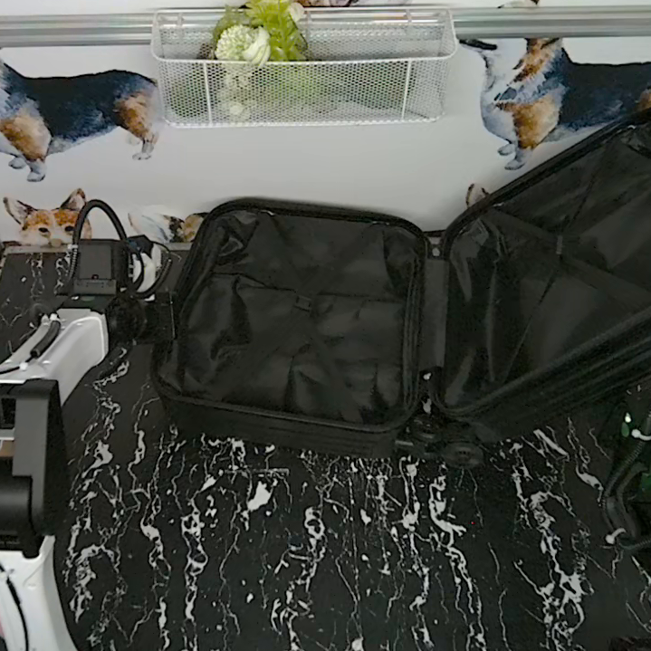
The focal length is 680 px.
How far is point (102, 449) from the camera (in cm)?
98.0
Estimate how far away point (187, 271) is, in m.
1.04
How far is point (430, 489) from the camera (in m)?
0.94
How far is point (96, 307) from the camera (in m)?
0.72
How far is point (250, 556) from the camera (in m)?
0.88
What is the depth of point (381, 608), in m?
0.84
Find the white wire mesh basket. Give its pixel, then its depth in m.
(205, 80), 0.876 m
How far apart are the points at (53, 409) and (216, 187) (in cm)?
74.0
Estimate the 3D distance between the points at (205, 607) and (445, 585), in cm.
30.2
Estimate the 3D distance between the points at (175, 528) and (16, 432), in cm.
43.1
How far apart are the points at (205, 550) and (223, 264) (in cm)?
48.5
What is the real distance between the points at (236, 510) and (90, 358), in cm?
34.9
